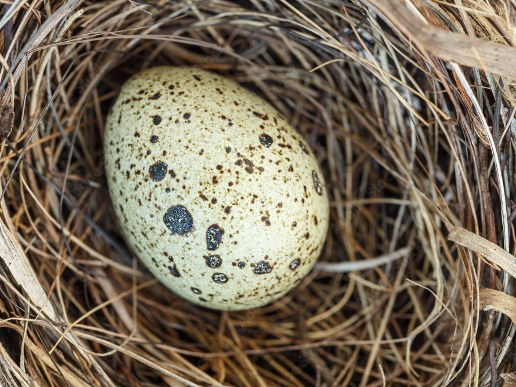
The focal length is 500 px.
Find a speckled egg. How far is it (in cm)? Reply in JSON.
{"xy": [214, 188], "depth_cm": 5.8}
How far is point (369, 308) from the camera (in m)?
0.077
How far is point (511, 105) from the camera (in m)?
0.058
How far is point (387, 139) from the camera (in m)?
0.072
